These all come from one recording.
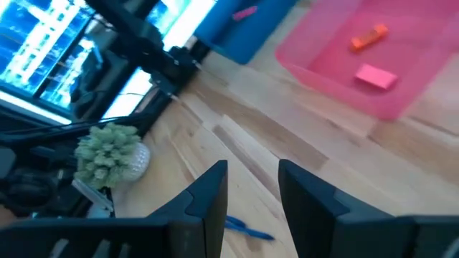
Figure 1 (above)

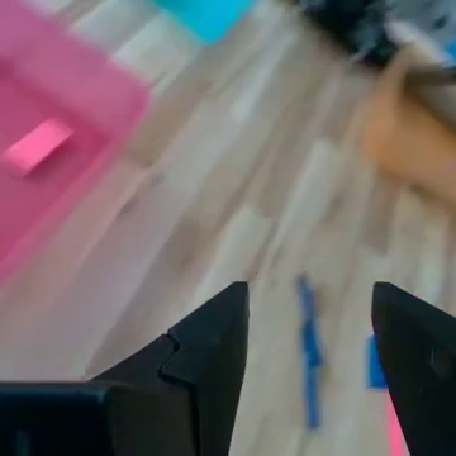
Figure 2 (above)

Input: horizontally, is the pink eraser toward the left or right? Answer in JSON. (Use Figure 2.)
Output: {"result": "left"}
